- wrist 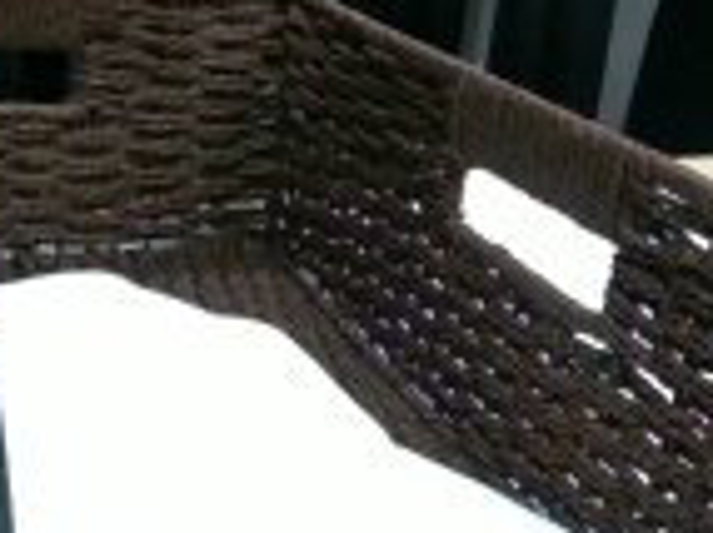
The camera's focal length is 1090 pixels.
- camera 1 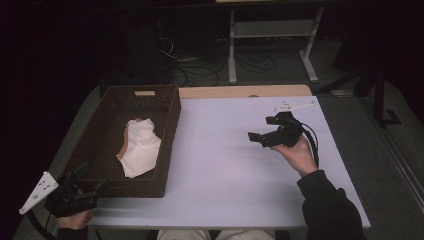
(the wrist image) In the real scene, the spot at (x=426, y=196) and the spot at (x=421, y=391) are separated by 67mm, point to point.
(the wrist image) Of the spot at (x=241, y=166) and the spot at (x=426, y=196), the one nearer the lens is the spot at (x=426, y=196).
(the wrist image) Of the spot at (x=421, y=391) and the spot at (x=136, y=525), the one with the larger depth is the spot at (x=421, y=391).
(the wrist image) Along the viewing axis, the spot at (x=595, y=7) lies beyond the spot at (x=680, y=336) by 1507mm.
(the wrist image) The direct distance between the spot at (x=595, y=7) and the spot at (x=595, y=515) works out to 1596mm.
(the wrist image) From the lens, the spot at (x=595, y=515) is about 296mm away.
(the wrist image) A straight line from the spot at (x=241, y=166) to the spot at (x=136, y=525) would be 227mm long.
